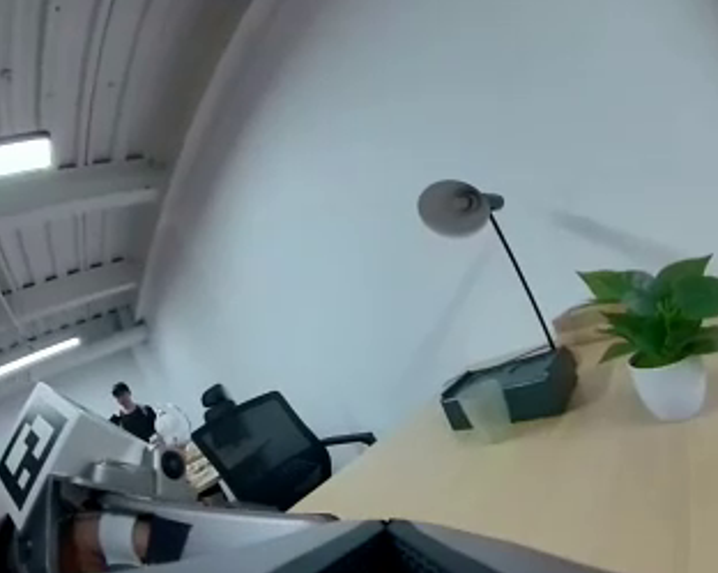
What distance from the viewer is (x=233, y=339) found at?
2486mm

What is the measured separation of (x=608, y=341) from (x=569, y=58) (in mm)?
749

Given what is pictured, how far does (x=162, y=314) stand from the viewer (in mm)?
3689

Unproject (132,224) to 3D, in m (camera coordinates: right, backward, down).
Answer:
(-2.253, -3.239, -0.686)

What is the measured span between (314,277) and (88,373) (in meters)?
4.391

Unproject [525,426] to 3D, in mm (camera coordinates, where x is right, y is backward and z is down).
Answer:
(280, -506, 228)

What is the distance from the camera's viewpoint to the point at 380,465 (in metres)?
0.643

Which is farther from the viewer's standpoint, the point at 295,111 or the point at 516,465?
the point at 295,111

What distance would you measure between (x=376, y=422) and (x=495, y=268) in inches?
38.97

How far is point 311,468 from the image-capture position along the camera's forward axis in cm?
139.2

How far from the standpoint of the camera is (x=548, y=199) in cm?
90.2

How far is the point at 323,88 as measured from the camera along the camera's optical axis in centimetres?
137.7

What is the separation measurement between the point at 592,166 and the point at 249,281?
1.839m

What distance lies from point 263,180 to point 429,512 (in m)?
1.729

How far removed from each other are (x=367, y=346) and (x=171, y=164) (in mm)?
2017

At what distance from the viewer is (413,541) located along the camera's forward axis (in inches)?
2.98

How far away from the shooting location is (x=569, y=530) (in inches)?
9.63

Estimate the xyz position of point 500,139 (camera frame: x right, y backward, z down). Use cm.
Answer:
(40.3, -96.3, -44.4)

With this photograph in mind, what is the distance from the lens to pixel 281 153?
1.637m

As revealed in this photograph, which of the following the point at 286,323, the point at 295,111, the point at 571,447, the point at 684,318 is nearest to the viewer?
the point at 684,318

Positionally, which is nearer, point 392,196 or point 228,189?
point 392,196

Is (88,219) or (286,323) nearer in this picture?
(286,323)

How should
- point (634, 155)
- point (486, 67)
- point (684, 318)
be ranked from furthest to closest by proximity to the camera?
1. point (486, 67)
2. point (634, 155)
3. point (684, 318)
